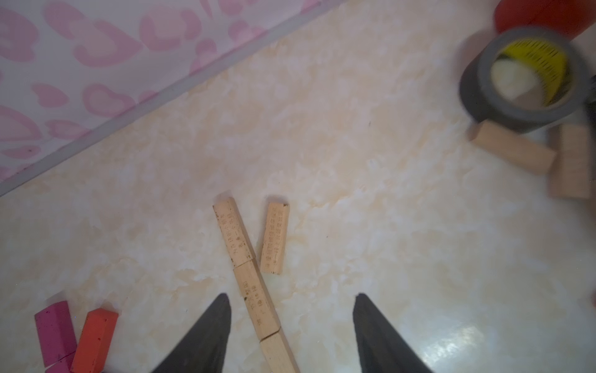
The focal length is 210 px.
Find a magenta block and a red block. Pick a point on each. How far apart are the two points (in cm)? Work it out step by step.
Magenta block: at (54, 333), depth ~ 24.8 cm
Red block: at (96, 339), depth ~ 24.2 cm
Offset in the image plane ~ 5.6 cm
Depth offset = 24.8 - 24.2 = 0.6 cm
Distance = sqrt(offset in the image plane**2 + depth offset**2) = sqrt(5.6**2 + 0.6**2) = 5.6 cm
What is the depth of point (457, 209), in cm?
23.5
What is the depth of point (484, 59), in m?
0.225
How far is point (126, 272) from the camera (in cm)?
26.7
